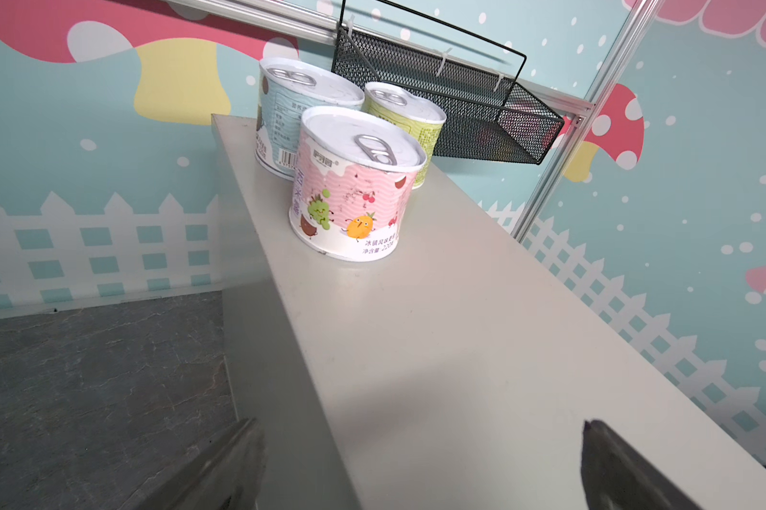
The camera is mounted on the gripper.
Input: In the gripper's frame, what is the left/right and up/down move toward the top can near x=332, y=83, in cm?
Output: 7 centimetres to the left / 9 centimetres up
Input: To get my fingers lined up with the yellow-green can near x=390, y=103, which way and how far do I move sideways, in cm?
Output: 2 centimetres to the left
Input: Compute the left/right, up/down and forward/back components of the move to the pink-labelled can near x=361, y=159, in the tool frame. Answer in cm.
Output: 3 centimetres to the left / 6 centimetres up / 11 centimetres forward
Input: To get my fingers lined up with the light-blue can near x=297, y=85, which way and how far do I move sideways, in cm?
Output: 8 centimetres to the left
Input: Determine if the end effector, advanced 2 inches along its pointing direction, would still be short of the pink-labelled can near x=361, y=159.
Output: yes
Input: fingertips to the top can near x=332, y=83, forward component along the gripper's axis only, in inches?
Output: 9 inches
